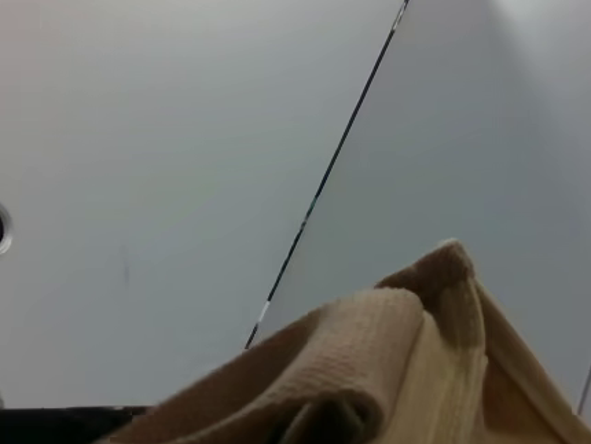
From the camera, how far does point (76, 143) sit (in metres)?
0.82

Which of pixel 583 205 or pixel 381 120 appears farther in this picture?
pixel 381 120

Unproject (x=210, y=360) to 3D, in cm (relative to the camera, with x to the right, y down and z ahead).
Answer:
(-9.1, 15.0, 89.3)

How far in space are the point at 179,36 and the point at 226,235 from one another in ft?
0.70

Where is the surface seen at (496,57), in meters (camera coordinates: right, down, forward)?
(0.210, -0.171, 0.875)

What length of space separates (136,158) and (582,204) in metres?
0.43

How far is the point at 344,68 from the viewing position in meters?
1.00

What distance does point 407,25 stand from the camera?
1.03 metres

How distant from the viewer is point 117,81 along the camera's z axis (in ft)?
2.76

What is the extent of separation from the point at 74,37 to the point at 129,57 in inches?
2.22

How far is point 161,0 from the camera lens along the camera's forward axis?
2.857ft

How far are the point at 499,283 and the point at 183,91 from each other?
0.39 metres

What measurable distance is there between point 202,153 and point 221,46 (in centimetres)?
11.9

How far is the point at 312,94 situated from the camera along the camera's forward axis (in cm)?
97.3

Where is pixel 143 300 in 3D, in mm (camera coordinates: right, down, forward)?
(-155, 80, 852)

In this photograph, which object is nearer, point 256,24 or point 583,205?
point 583,205

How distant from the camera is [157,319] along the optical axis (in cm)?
86.1

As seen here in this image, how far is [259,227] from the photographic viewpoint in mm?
930

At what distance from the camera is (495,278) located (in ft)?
2.36

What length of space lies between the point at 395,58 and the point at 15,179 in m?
0.47
